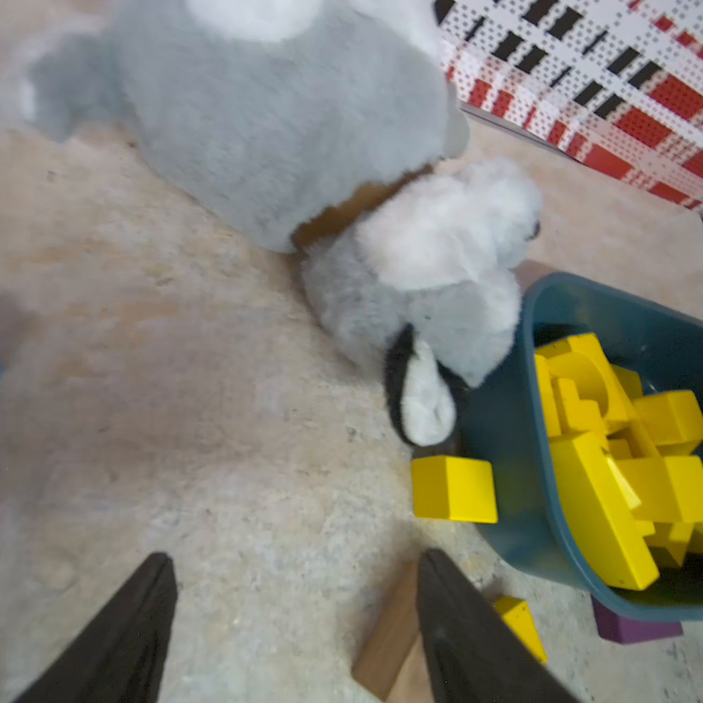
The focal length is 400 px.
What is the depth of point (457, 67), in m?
0.39
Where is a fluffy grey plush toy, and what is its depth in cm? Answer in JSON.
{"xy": [278, 103], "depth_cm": 15.5}
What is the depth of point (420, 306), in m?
0.16
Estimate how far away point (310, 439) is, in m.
0.21
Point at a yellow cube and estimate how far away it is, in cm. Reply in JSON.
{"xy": [454, 487], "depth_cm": 20.0}
